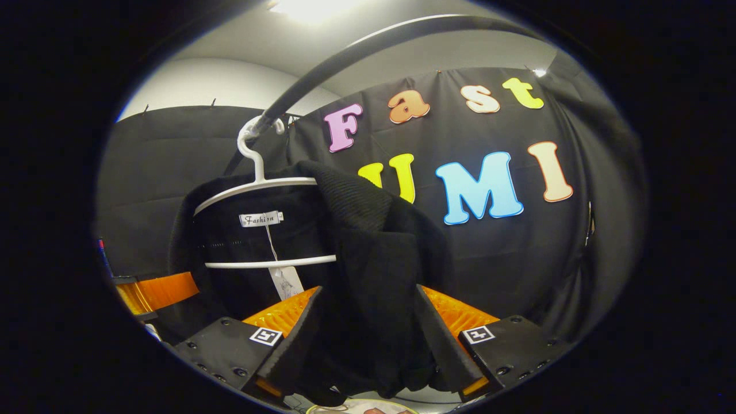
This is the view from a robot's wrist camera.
Of pixel (273, 140) and pixel (272, 249), which lies nearer to the camera? Tell me briefly.
Pixel (272, 249).

Estimate the distance from the camera to pixel (271, 232). Tell me briefly.
0.191 m, roughly.

Pixel (446, 94): more than 0.58 m from the lens or not?
Yes.

How far apart, point to point, are pixel (271, 232) and pixel (273, 140)? Tell me briefly.
I'd say 1.381 m.

